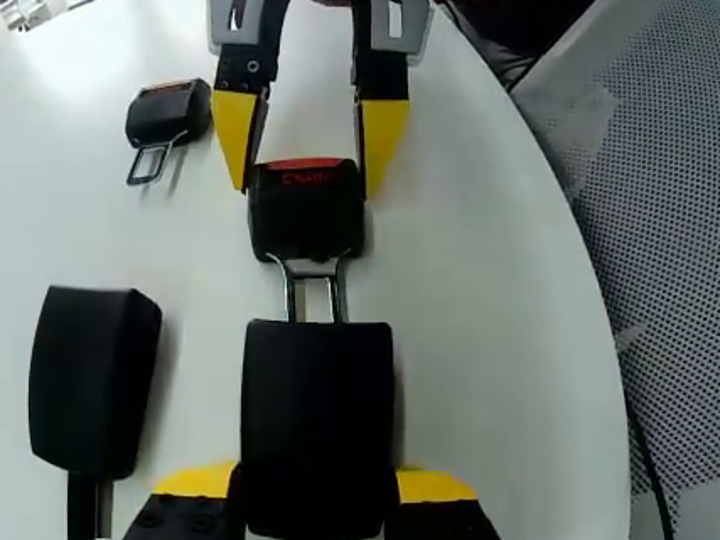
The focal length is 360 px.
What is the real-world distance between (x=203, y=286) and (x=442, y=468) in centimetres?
12.2

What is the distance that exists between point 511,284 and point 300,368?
113 mm

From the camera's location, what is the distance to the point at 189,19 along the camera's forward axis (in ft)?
0.924

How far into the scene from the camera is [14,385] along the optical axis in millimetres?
100

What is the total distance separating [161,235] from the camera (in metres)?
0.148

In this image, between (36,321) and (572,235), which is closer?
(36,321)

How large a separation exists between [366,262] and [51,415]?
145 mm

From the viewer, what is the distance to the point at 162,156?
16.6 centimetres

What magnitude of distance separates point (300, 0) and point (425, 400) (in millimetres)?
413

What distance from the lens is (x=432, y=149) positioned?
200mm

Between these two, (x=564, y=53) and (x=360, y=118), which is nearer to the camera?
(x=360, y=118)

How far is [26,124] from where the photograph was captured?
0.184 meters

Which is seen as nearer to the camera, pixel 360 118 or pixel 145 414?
pixel 145 414

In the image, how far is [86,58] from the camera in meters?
0.240

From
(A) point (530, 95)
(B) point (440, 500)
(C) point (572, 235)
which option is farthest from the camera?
(A) point (530, 95)

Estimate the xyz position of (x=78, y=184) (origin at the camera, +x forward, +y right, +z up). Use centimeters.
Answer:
(15.7, -16.3, 5.5)

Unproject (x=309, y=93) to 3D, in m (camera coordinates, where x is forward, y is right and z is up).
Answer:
(0.213, -0.030, 0.117)

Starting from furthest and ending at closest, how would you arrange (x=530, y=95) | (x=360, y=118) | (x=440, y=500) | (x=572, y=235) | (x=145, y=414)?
(x=530, y=95) > (x=572, y=235) > (x=360, y=118) > (x=145, y=414) > (x=440, y=500)

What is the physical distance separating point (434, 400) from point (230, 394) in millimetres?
79

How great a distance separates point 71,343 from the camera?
0.094m

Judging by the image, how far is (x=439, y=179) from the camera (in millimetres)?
188

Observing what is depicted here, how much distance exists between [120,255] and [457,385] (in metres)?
0.162

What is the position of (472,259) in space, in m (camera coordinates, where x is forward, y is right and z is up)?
(0.166, 0.055, 0.006)
